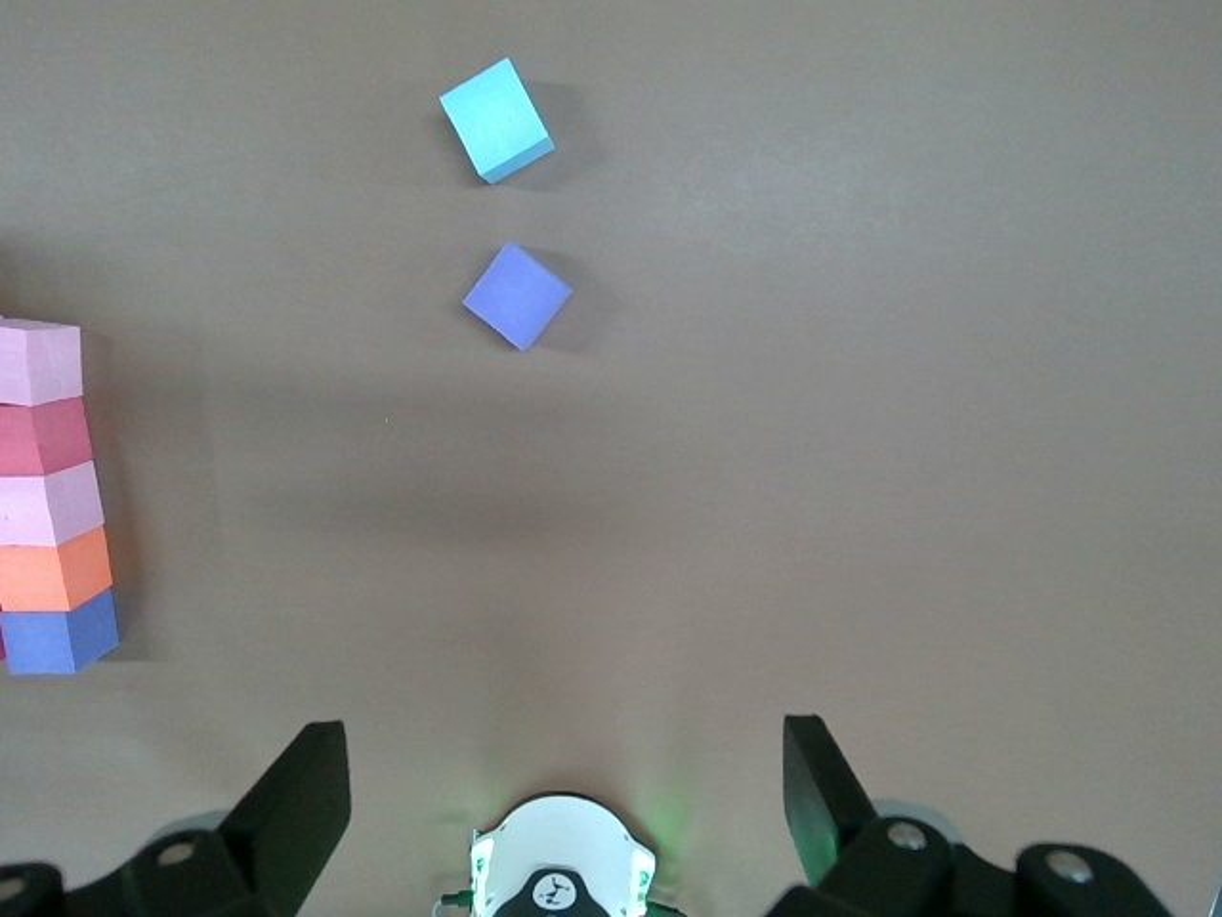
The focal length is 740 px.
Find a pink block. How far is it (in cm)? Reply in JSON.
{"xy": [48, 511], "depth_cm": 61.9}
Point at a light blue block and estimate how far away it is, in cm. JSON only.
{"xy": [489, 109], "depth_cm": 53.6}
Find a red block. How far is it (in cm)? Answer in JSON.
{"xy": [44, 440], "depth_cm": 61.2}
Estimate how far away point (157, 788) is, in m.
0.756
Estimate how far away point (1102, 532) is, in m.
0.664
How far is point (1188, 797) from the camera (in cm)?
72.9
